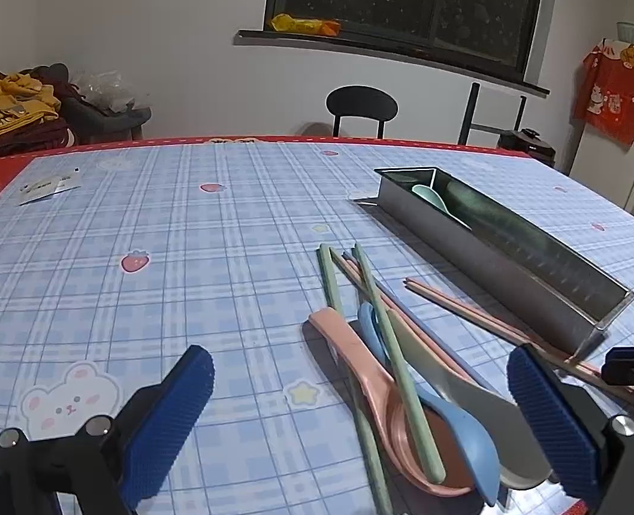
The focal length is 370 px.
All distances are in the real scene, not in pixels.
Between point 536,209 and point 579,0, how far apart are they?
188.4cm

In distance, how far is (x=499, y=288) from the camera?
0.900 ft

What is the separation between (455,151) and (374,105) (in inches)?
22.83

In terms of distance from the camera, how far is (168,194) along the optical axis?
0.386 metres

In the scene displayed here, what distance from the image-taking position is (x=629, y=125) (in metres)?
1.269

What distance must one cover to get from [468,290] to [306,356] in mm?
156

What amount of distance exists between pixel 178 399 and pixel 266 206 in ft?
1.009

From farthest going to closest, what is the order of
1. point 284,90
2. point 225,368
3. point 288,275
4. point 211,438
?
1. point 284,90
2. point 288,275
3. point 225,368
4. point 211,438

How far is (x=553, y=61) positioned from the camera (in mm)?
1463

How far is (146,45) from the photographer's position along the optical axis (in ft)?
3.293

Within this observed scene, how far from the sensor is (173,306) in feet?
0.789

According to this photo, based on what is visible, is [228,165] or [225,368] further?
[228,165]

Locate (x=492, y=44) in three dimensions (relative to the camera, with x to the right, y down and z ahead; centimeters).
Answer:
(86.3, -109.1, 149.0)

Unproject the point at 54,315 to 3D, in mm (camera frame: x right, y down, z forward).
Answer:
(-188, 41, 212)

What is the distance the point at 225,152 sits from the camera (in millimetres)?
526

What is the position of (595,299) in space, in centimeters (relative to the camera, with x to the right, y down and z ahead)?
(25.0, 4.1, 26.4)

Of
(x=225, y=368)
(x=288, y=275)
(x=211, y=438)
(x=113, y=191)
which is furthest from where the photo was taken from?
(x=113, y=191)

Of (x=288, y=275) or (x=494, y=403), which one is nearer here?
(x=494, y=403)

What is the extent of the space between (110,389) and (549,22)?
217.0 cm

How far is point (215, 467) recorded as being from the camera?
15.0 centimetres

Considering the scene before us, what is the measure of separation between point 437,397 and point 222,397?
11.3cm

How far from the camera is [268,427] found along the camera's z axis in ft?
0.566
